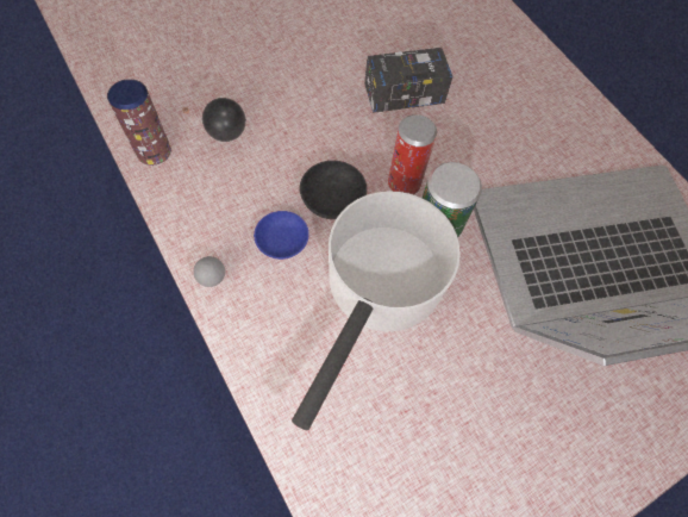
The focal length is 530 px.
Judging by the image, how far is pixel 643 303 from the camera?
2.483 ft

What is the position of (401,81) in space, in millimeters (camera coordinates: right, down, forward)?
(92, -280, 848)

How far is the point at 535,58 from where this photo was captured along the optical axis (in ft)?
3.183

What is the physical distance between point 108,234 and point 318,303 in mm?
1072

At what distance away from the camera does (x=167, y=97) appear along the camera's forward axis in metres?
0.896

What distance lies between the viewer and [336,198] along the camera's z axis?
0.820 metres

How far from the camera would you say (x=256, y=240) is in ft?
2.518

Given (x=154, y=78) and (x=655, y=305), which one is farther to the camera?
(x=154, y=78)

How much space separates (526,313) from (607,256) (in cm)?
16.4

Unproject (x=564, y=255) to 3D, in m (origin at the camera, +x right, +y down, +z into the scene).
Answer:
(0.328, -0.005, 0.785)

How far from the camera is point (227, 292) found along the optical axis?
29.60 inches

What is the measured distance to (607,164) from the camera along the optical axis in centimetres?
87.4

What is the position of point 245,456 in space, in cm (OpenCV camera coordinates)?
(-24.5, 49.6, 133.8)

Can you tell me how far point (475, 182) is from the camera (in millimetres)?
716

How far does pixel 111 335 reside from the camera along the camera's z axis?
1.459 metres

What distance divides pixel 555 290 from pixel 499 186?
0.626 ft

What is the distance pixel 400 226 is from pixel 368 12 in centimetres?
46.2

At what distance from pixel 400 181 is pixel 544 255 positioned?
9.41 inches

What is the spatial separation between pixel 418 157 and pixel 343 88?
0.259 meters
